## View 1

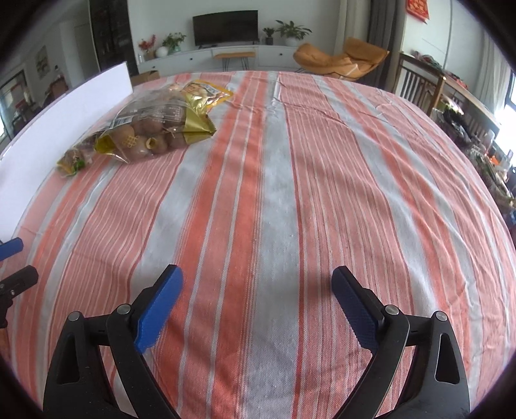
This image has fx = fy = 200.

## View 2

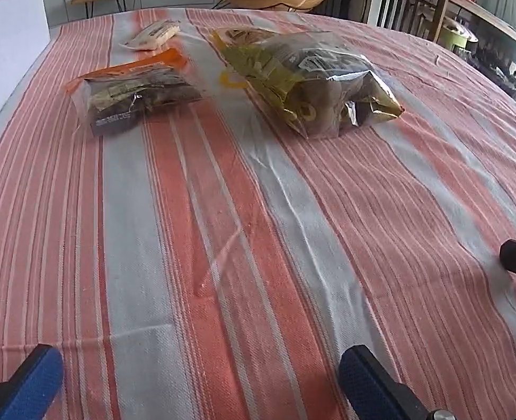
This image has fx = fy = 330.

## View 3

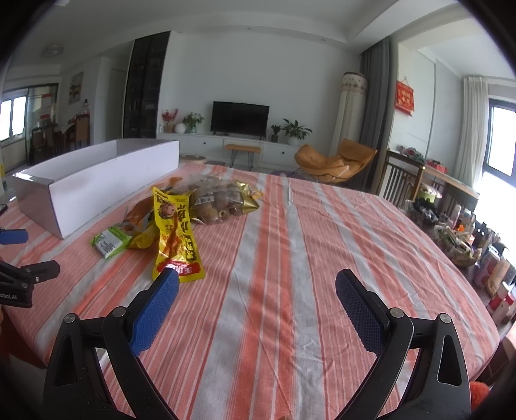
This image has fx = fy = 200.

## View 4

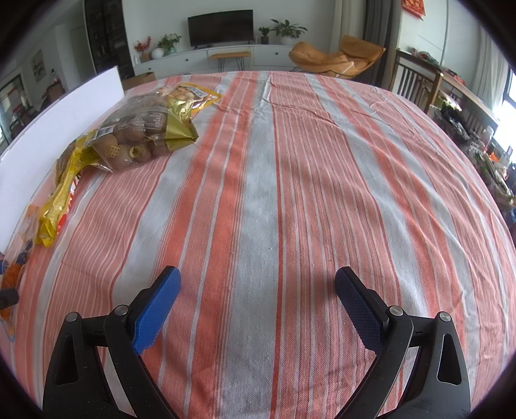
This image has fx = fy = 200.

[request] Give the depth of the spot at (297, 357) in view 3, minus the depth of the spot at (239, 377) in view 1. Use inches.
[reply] 2.0in.
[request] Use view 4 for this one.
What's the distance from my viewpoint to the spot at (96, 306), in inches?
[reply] 3.6in.
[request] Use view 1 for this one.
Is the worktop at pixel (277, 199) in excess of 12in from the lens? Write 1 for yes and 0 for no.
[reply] 0
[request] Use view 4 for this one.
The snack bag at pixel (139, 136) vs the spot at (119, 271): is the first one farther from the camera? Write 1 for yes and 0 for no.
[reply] 1
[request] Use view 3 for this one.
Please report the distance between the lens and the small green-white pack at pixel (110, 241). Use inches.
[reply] 8.2in.
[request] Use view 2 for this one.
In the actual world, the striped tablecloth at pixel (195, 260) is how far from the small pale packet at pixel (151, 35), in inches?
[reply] 10.6in.
